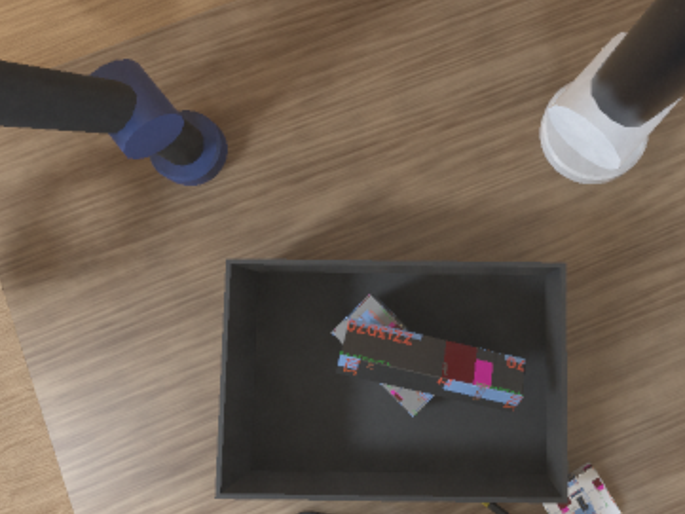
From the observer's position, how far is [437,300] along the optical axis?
2.828 ft

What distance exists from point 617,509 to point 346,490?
32.7 cm

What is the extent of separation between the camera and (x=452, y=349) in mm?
749

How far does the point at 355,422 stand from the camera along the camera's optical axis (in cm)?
86.2

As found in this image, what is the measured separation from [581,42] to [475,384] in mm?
482

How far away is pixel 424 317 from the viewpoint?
0.862 meters

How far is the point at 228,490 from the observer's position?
77.5cm

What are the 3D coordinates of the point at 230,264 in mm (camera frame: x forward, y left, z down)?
(784, 123, 9)

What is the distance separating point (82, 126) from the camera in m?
0.677

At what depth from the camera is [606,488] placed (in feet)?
2.577

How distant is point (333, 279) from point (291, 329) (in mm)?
82

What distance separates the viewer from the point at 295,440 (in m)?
0.871

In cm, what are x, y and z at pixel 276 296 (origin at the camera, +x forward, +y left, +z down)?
(89.3, 8.3, 5.1)
